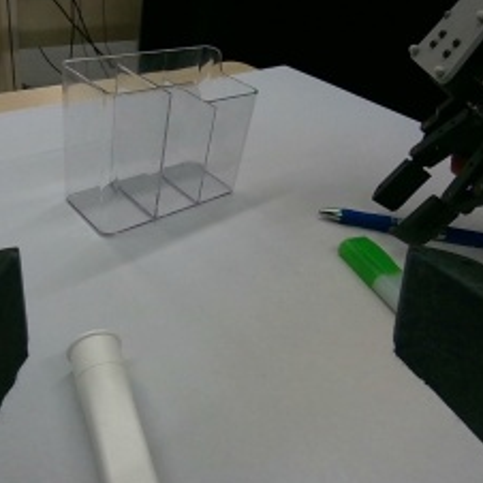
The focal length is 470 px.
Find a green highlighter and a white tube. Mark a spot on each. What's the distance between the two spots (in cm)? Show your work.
Green highlighter: at (362, 253), depth ≈ 31.8 cm
White tube: at (95, 349), depth ≈ 21.6 cm
Difference across the image ≈ 17.1 cm
Depth difference = 31.8 − 21.6 = 10.2 cm
Straight-line distance = √(difference across the image² + depth difference²) = √(17.1² + 10.2²) = 19.9 cm
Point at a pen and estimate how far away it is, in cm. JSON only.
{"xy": [377, 221], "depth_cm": 36.0}
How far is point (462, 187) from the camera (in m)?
0.297
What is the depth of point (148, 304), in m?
0.275
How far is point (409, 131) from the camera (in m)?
0.546
